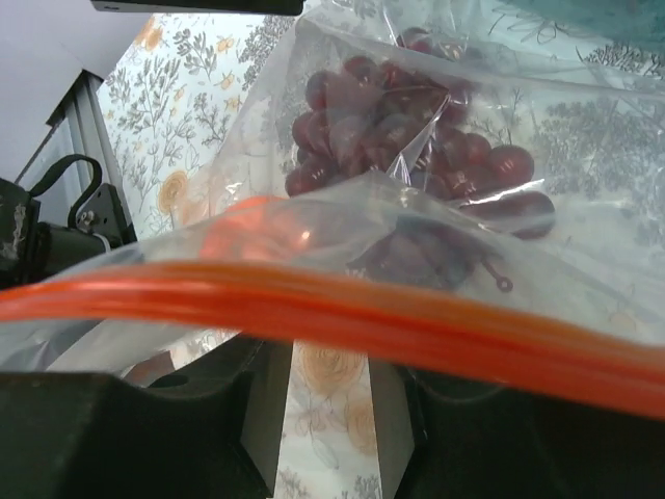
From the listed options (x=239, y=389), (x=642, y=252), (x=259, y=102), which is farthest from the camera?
(x=259, y=102)

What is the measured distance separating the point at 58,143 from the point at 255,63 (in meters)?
0.35

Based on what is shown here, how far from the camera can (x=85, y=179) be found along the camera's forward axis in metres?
0.45

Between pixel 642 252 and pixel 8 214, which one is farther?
pixel 8 214

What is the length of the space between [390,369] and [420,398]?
28mm

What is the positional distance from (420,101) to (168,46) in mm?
346

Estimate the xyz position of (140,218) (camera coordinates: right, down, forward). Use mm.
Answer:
(-174, -32, 368)

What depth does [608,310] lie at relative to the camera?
0.16 m

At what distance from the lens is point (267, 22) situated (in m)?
0.34

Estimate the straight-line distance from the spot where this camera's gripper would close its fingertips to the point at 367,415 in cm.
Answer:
8.5

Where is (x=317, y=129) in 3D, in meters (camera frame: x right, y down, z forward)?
(-0.008, -0.064, 0.208)

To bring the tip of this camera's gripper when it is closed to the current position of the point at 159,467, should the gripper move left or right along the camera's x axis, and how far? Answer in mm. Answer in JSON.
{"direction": "left", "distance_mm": 18}

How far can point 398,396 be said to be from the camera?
7.6 cm

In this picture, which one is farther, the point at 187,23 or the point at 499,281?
the point at 187,23

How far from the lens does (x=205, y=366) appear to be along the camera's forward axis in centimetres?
8.4

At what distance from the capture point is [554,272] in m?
0.17

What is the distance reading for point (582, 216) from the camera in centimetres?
17.5

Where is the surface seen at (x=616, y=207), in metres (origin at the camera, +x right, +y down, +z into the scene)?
(0.118, -0.019, 0.169)

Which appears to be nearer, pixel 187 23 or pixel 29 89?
pixel 187 23

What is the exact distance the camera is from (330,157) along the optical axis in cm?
20.3

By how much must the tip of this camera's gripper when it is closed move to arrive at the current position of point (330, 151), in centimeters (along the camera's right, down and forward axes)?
(0.0, -7.0, 5.4)

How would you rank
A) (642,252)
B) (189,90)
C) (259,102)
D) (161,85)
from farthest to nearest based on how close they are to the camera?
(161,85) → (189,90) → (259,102) → (642,252)

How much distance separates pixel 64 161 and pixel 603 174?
1.269 feet

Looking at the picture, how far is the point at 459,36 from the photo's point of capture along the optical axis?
232 mm

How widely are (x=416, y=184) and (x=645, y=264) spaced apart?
97 mm

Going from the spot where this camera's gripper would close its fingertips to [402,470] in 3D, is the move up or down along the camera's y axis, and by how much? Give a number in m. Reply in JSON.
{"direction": "down", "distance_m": 0.019}

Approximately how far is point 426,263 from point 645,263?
85 mm
